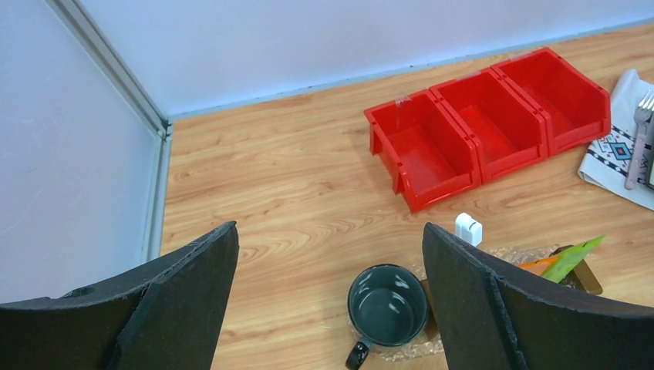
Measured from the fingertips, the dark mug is 334 mm away.
